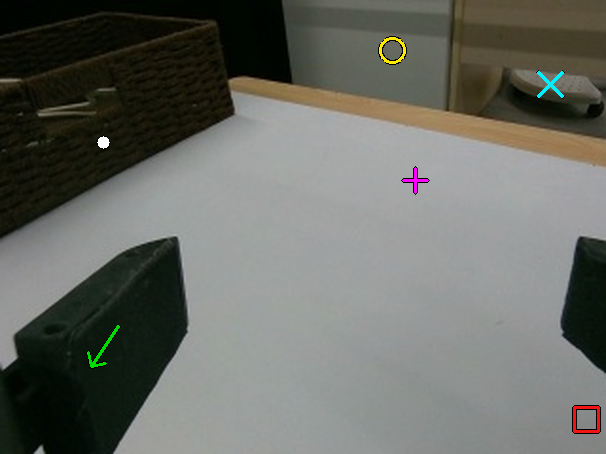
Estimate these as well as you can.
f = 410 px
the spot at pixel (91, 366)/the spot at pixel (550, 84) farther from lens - The spot at pixel (550, 84).
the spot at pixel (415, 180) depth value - 386 millimetres.
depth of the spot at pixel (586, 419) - 198 millimetres.
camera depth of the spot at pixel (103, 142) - 458 millimetres.
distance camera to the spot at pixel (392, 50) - 1497 millimetres.
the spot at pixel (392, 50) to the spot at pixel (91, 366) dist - 1626 millimetres.
